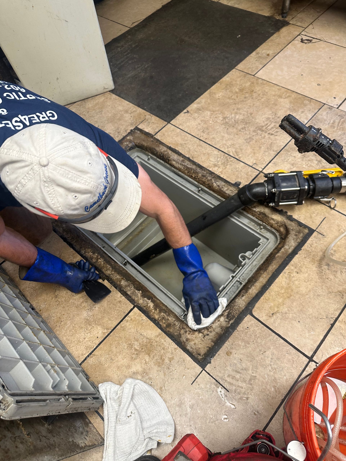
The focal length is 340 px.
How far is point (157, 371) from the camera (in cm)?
97.5
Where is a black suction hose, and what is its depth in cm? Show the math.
Position in the image: (209, 218)
Edges: (134, 262), (265, 186)
Span in pixels = √((265 - 134)² + (262 - 186)²) = 151 px
Physical span ≈ 53.6 cm
Distance from the camera = focal length × physical span / span in pixels = 340 × 53.6 / 151 = 120.7 cm
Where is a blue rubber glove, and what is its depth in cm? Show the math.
Position in the image: (196, 283)
Edges: (184, 247), (206, 317)
Span in pixels = √((206 - 184)² + (317 - 247)²) = 73 px
Physical span ≈ 24.7 cm
Distance from the camera = focal length × physical span / span in pixels = 340 × 24.7 / 73 = 115.0 cm
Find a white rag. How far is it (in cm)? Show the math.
Position in the image: (207, 319)
Edges: (188, 325), (226, 303)
Span in pixels = √((226 - 188)² + (325 - 303)²) = 44 px
Physical span ≈ 13.2 cm
Distance from the camera = focal length × physical span / span in pixels = 340 × 13.2 / 44 = 102.0 cm
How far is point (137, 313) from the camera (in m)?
1.067
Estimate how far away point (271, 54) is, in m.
1.665
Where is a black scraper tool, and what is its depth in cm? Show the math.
Position in the image: (94, 288)
Edges: (69, 263), (103, 298)
Span in pixels = √((103 - 69)² + (298 - 263)²) = 49 px
Physical span ≈ 16.0 cm
Distance from the camera = focal length × physical span / span in pixels = 340 × 16.0 / 49 = 111.0 cm
